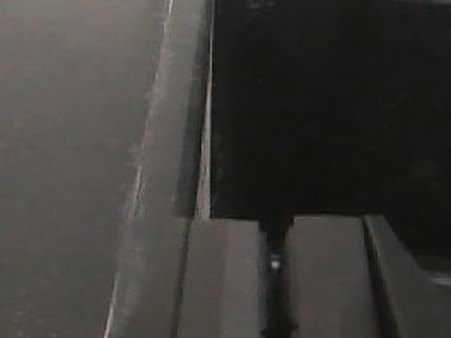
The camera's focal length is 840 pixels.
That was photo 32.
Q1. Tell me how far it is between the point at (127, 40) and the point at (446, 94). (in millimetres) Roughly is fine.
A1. 272

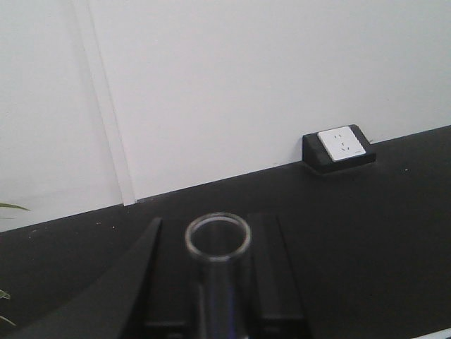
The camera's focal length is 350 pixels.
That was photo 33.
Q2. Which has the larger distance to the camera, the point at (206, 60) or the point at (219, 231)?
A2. point at (206, 60)

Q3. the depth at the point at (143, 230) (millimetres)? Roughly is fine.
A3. 671

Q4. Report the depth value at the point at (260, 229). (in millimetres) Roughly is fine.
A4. 108

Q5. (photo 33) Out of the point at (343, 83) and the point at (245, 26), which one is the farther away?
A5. point at (343, 83)

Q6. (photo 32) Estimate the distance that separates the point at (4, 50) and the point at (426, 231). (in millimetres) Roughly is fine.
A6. 398

